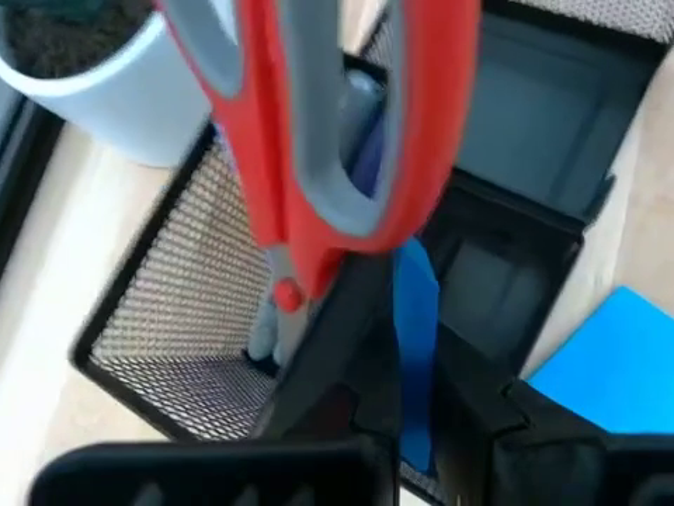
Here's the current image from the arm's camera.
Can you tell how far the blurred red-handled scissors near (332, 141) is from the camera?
3.2 inches
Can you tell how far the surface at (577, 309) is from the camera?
7.0 inches
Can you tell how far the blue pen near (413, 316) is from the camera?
3.5 inches
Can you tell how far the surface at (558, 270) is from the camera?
6.9 inches
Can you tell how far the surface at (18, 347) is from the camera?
9.8 inches
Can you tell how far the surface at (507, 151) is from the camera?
7.7 inches
